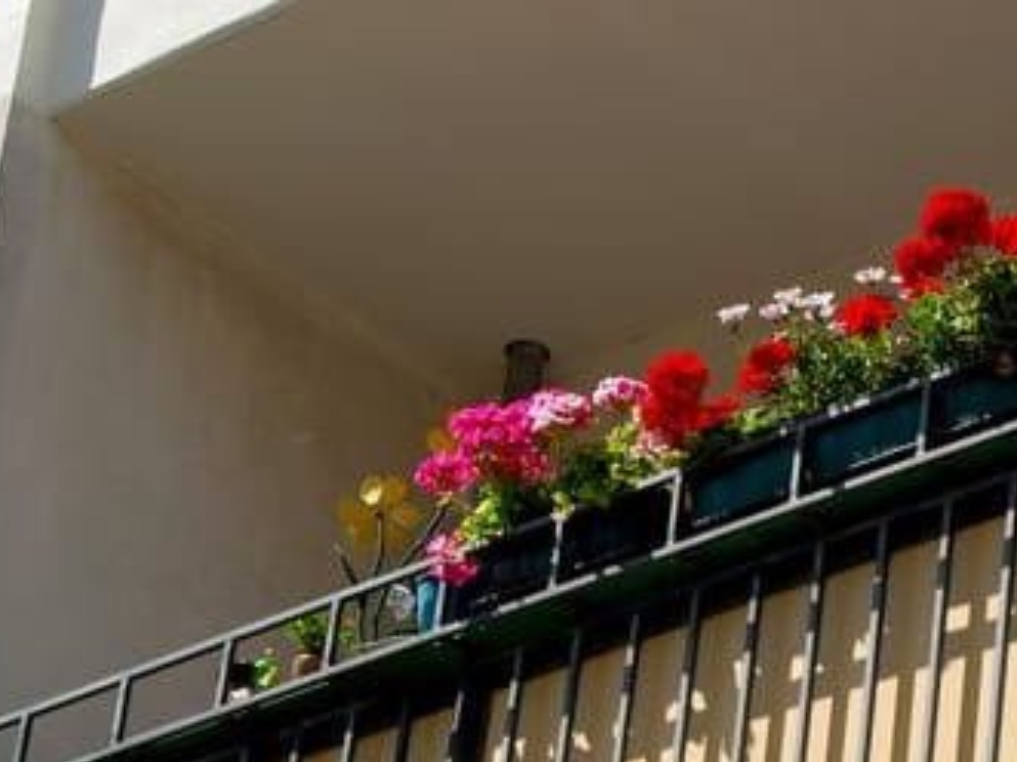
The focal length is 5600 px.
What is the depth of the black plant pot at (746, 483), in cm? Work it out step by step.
Endpoints: (686, 498), (792, 465)
True span ≈ 23.1 cm
Span in pixels = √((792 − 686)² + (498 − 465)²) = 111 px
Distance = focal length × true span ÷ span in pixels = 5600 × 23.1 ÷ 111 = 1165.4 cm
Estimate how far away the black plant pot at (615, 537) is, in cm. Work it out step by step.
Endpoints: (559, 551), (669, 510)
True span ≈ 24.7 cm
Span in pixels = √((669 − 559)² + (551 − 510)²) = 117 px
Distance = focal length × true span ÷ span in pixels = 5600 × 24.7 ÷ 117 = 1182.2 cm
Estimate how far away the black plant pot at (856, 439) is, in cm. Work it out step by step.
Endpoints: (804, 461), (921, 414)
True span ≈ 25.4 cm
Span in pixels = √((921 − 804)² + (461 − 414)²) = 126 px
Distance = focal length × true span ÷ span in pixels = 5600 × 25.4 ÷ 126 = 1128.9 cm
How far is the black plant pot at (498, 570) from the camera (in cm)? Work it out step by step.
Endpoints: (445, 596), (555, 546)
True span ≈ 26.1 cm
Span in pixels = √((555 − 445)² + (596 − 546)²) = 121 px
Distance = focal length × true span ÷ span in pixels = 5600 × 26.1 ÷ 121 = 1207.9 cm
